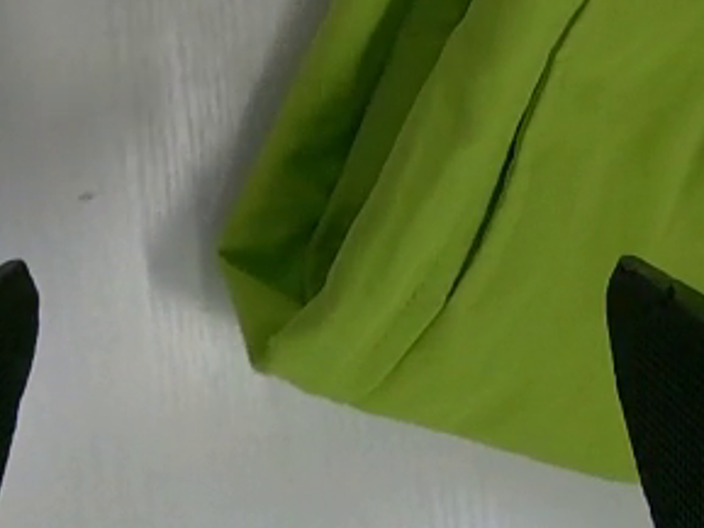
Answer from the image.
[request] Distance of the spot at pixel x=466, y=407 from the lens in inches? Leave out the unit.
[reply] 9.5
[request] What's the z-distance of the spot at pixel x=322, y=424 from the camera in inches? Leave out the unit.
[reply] 10.3
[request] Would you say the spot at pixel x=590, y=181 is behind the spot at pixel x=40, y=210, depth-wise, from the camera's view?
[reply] Yep
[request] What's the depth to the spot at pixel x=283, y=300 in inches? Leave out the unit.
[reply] 8.8
